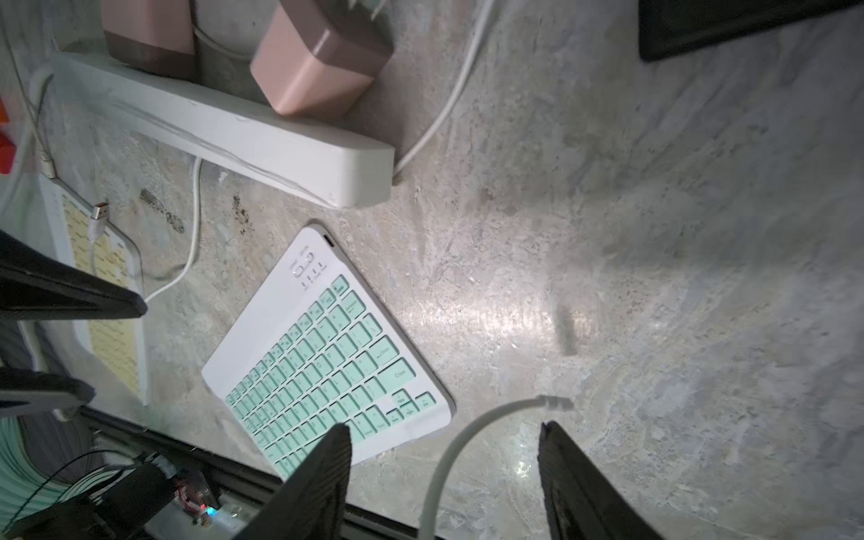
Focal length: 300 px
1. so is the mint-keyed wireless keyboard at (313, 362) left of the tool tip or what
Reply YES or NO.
YES
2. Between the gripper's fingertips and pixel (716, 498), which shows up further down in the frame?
pixel (716, 498)
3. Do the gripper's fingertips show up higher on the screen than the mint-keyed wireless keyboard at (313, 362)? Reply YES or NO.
NO
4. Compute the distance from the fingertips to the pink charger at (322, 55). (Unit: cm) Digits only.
13.7
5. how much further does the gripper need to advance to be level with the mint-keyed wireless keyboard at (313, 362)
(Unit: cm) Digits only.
11.6
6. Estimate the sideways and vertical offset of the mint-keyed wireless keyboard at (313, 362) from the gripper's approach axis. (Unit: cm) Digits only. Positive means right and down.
(-10.0, 7.9)
